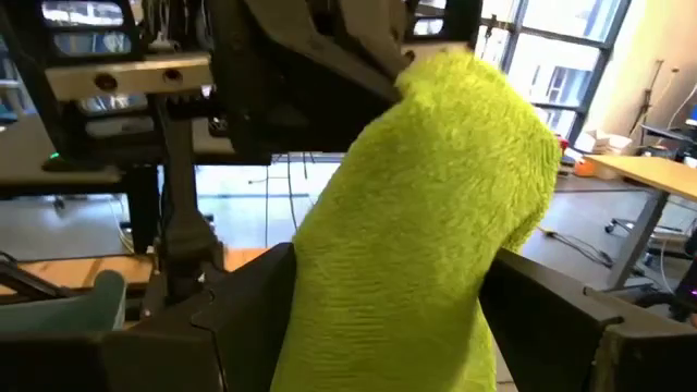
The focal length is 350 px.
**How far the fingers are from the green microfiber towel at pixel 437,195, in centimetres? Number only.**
3.2

